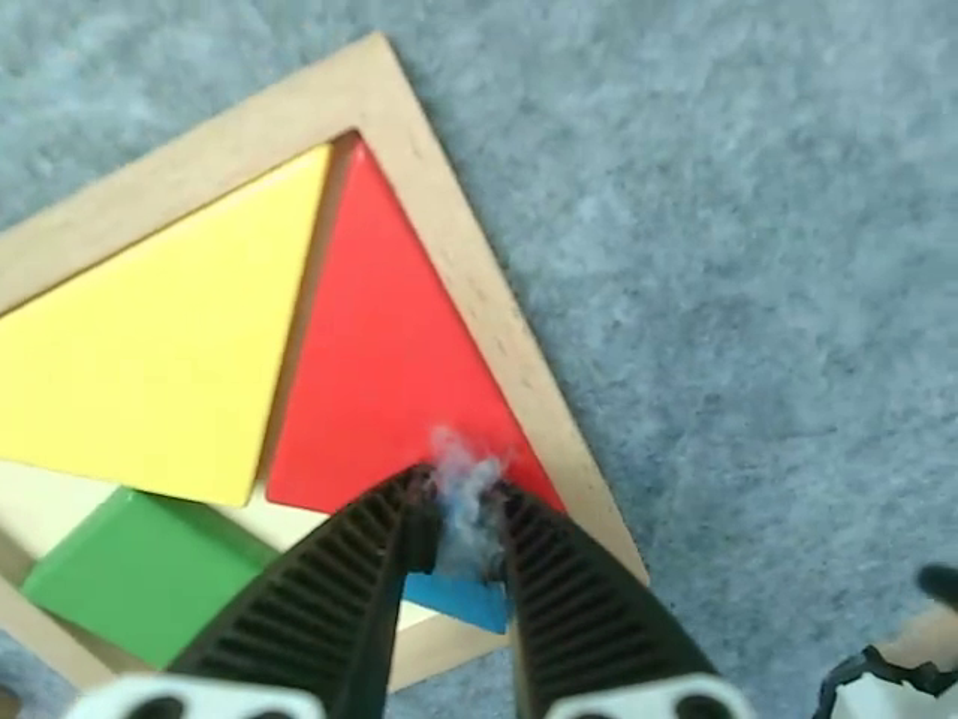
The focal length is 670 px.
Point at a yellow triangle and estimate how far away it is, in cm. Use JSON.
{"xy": [141, 367], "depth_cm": 11.2}
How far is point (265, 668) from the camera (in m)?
0.079
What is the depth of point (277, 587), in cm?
9.1
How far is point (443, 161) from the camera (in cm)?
10.3
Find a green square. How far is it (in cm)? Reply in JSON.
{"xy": [151, 565], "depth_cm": 13.0}
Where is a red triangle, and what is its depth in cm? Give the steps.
Position in the image: (391, 370)
Edges: (283, 422), (462, 325)
Span in the image = √((462 - 283)² + (422 - 325)²) = 204 px
True span ≈ 3.7 cm
Distance from the camera = focal length · true span / span in the image = 670 · 3.7 / 204 = 12.2 cm
